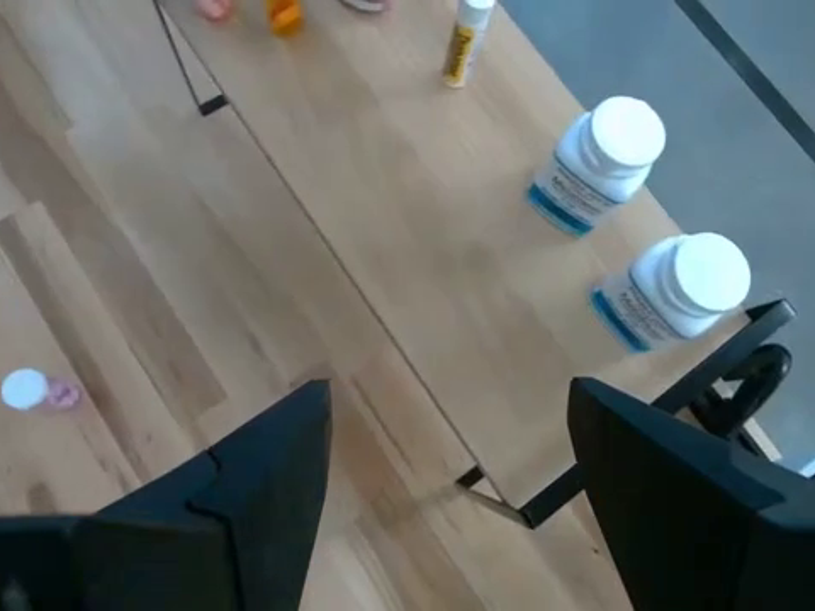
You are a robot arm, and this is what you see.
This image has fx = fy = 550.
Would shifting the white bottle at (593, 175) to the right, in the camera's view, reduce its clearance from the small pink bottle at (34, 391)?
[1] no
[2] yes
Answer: [1]
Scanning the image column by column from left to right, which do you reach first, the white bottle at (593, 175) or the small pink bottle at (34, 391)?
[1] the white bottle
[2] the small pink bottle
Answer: [2]
